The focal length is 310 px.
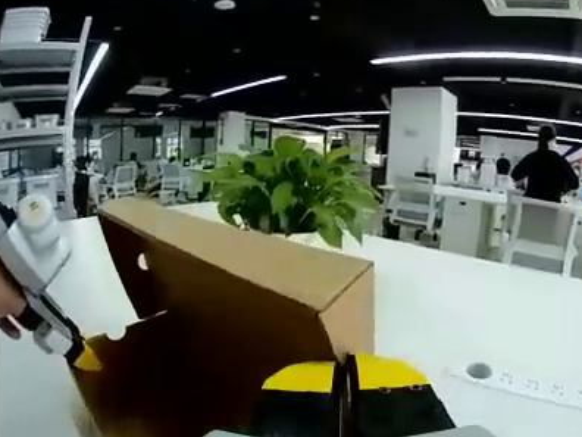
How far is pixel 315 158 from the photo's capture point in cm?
63.9

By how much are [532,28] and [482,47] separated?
0.825 meters

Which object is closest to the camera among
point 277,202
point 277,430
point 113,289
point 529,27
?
point 277,430

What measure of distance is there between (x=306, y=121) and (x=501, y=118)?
12.502 ft

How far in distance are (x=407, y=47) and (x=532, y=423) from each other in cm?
416.3

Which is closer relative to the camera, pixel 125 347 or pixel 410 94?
pixel 125 347

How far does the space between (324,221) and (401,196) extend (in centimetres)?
291.2

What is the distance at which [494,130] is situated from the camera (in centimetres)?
485.9

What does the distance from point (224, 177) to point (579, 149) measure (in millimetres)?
6581

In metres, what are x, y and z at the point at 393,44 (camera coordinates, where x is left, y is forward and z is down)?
(-1.220, 3.375, -2.245)

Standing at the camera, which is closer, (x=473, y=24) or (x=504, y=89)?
(x=473, y=24)

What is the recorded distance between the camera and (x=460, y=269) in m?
0.763

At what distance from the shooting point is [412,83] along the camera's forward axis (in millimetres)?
4952

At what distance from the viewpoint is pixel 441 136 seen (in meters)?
4.868

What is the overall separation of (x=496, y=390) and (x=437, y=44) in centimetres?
395.3

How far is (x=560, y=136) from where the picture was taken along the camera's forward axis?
4.097m

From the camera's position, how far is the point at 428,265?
0.805m

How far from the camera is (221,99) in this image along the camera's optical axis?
19.656ft

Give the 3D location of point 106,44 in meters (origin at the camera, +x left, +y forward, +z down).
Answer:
(2.643, 3.201, -2.300)

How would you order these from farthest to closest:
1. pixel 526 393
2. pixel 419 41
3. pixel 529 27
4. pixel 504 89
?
pixel 504 89
pixel 419 41
pixel 529 27
pixel 526 393

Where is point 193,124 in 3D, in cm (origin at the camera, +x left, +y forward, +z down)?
(223.2, 647.7, -206.0)

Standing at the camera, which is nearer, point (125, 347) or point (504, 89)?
point (125, 347)

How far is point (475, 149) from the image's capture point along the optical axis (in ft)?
17.026
